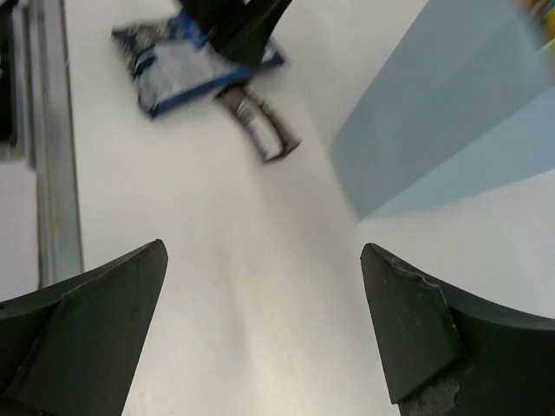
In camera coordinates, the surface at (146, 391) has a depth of 33.4 centimetres.
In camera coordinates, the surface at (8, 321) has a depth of 6.4 centimetres.
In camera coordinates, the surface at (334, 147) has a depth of 44.4 centimetres.
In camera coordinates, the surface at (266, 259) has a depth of 39.7 centimetres.
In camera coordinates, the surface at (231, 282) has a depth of 38.2 centimetres.
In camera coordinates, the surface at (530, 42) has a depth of 19.3 centimetres.
